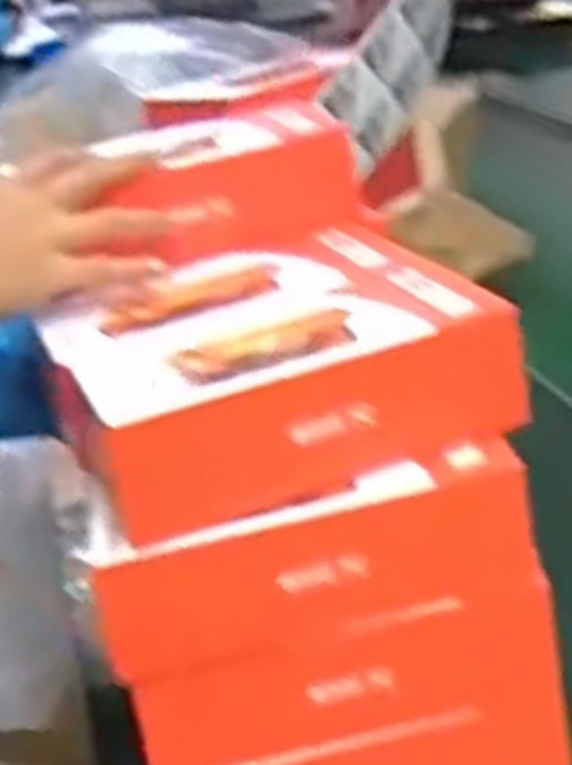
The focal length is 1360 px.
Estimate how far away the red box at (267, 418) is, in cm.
65.0
